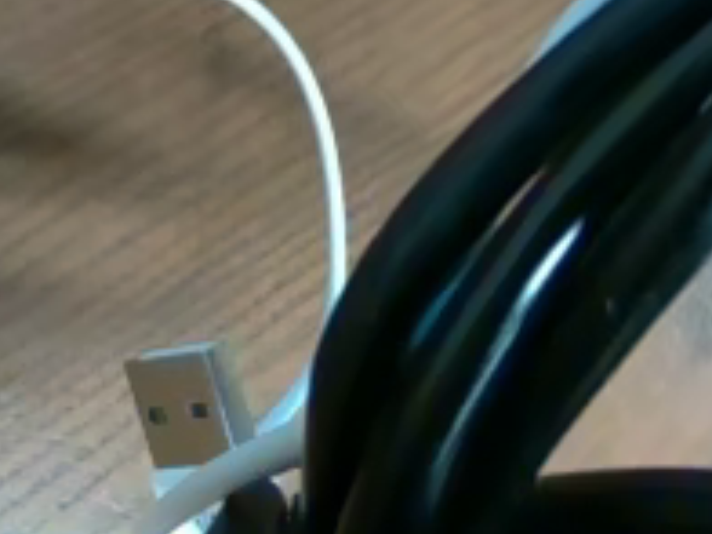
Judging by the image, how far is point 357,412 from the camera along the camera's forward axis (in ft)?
0.28

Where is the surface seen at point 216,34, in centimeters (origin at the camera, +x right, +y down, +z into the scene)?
(-2.9, -4.8, 24.1)

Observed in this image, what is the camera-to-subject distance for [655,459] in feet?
1.04

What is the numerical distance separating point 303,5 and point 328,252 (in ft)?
0.18

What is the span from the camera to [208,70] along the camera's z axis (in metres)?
0.24

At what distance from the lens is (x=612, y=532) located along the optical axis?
0.253ft

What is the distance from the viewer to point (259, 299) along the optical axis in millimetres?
246

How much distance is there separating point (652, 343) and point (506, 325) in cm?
24.8

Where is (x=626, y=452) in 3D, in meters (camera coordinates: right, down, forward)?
(0.070, 0.047, 0.310)

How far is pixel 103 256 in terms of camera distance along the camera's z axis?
22.7 cm

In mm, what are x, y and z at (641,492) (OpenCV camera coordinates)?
(18, 14, 76)

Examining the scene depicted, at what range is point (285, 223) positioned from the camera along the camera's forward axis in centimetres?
25.0

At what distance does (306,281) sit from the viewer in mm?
253

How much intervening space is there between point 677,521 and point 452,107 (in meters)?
0.21

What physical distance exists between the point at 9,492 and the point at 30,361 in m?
0.02

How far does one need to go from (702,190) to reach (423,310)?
2.1 cm

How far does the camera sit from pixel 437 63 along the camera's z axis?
27.5cm
